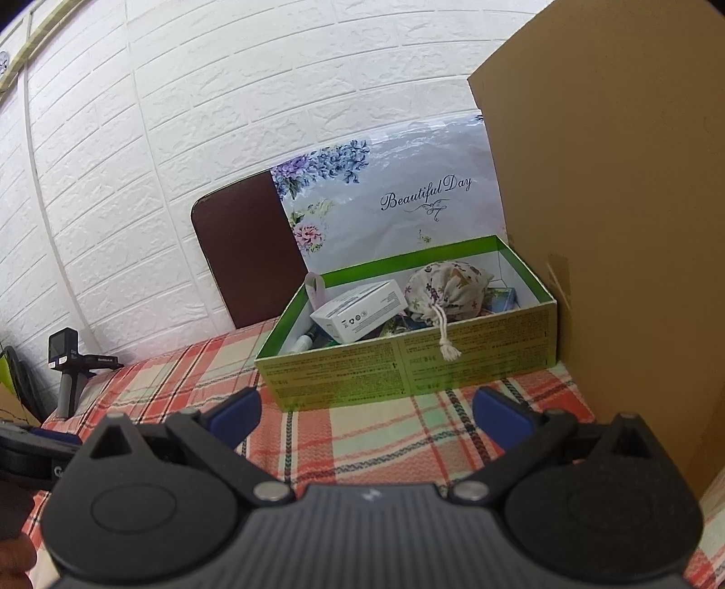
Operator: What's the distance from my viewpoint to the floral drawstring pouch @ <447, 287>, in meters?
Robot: It's 0.31 m away.
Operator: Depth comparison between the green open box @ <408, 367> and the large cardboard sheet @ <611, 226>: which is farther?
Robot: the green open box
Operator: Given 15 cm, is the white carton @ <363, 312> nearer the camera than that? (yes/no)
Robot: No
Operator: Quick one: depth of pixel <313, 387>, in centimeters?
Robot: Roughly 31 cm from the viewpoint.
